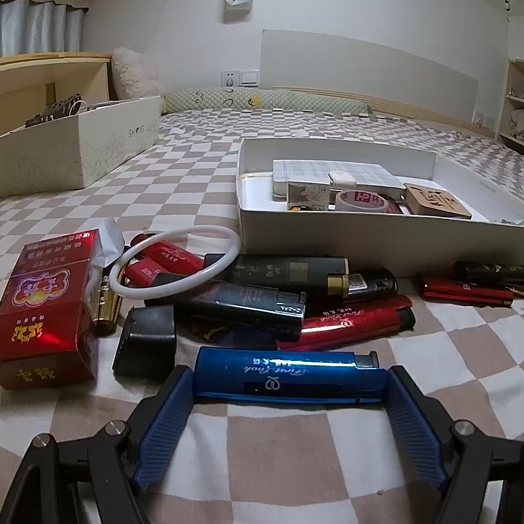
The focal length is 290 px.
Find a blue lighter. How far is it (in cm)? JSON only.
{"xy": [284, 370], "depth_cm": 11.0}
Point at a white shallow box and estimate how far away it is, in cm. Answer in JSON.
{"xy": [383, 240], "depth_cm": 16.2}
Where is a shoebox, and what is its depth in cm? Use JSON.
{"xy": [75, 147], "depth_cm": 28.1}
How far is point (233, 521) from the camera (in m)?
0.068
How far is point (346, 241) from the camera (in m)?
0.160
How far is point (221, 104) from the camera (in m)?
0.957
